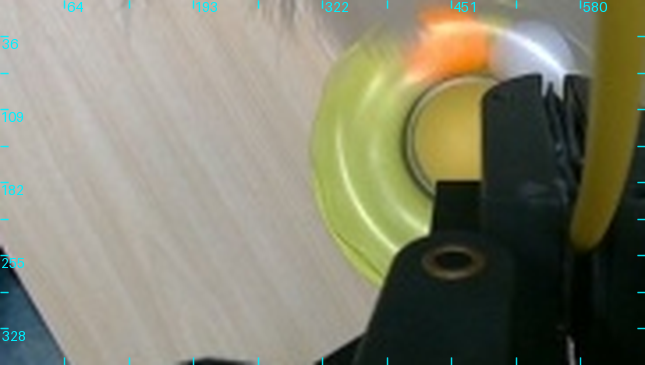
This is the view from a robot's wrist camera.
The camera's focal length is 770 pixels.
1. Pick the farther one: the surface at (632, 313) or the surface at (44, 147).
The surface at (44, 147), it's more distant.
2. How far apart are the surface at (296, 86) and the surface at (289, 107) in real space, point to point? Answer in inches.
Straight line: 0.5in.
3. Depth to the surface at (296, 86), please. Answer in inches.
Maybe 16.7in.
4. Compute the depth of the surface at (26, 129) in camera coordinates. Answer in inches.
Roughly 17.3in.
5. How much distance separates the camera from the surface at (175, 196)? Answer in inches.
The camera is 17.0in from the surface at (175, 196).
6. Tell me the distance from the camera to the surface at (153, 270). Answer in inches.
17.1in from the camera.
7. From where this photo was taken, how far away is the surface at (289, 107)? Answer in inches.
Maybe 16.7in.
